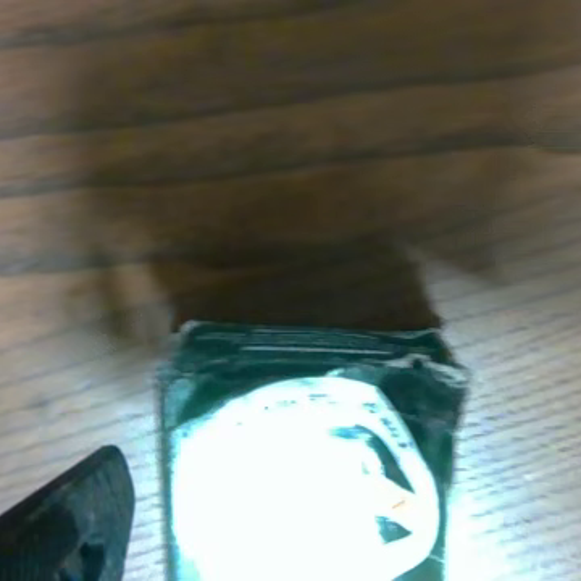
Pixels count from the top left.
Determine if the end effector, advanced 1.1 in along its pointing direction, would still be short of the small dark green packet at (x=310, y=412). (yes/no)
No
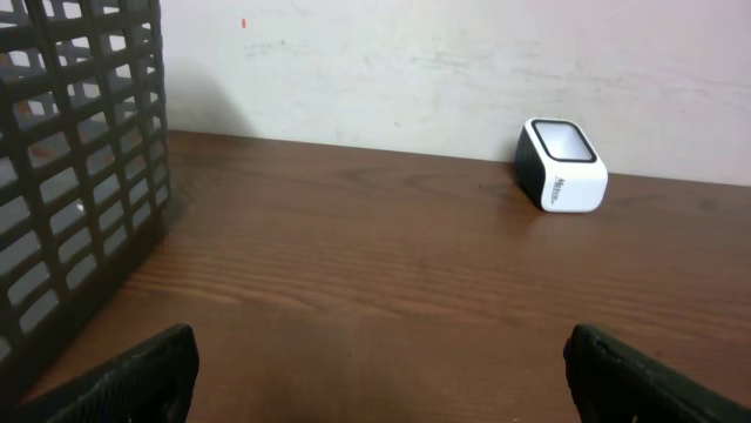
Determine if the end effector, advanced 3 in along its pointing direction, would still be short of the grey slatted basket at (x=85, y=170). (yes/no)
Yes
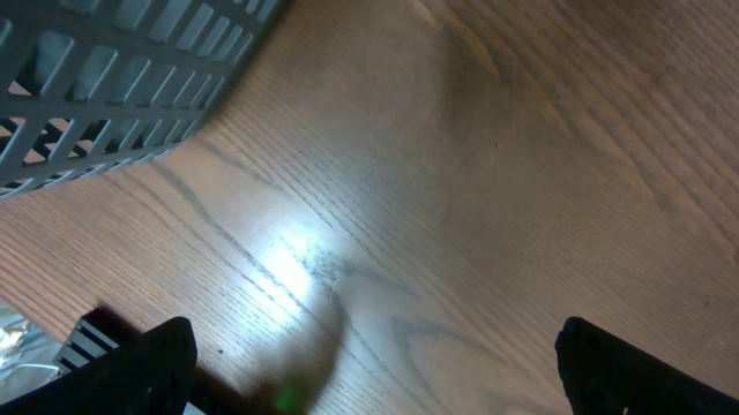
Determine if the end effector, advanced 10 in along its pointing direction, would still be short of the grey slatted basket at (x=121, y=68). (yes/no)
No
